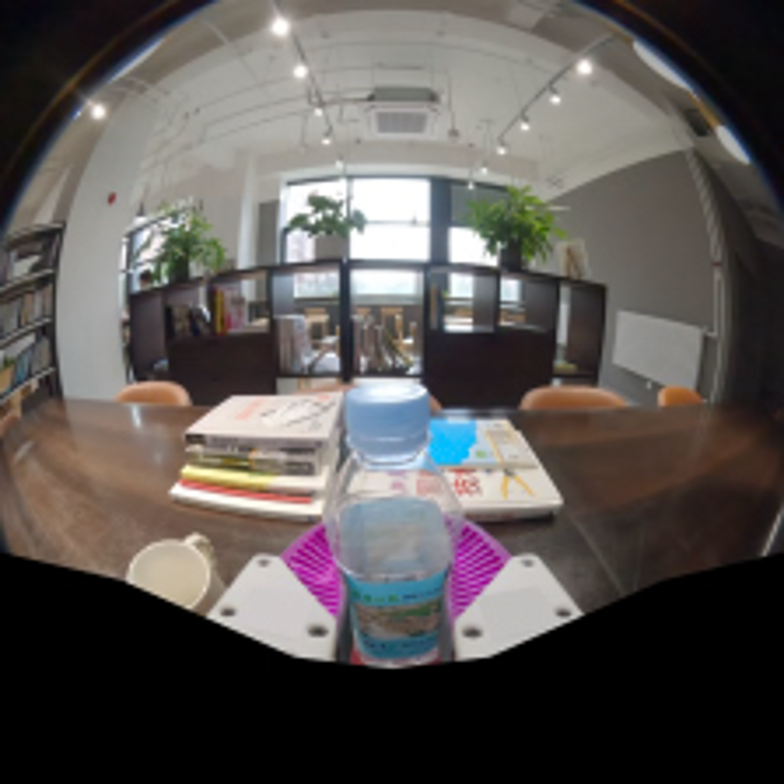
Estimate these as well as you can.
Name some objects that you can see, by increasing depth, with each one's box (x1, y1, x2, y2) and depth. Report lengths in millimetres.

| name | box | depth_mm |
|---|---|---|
| white mug | [126, 536, 224, 616] | 162 |
| book | [168, 483, 322, 522] | 341 |
| book | [444, 466, 564, 522] | 365 |
| book | [182, 448, 340, 497] | 368 |
| book | [186, 392, 343, 448] | 462 |
| book | [430, 420, 539, 469] | 483 |
| orange chair | [116, 382, 192, 406] | 757 |
| orange chair | [518, 385, 626, 410] | 772 |
| green potted plant | [136, 203, 228, 284] | 1323 |
| green potted plant | [466, 186, 567, 270] | 1407 |
| dark wooden bookshelf | [130, 259, 606, 406] | 1489 |
| green potted plant | [287, 192, 368, 259] | 1529 |

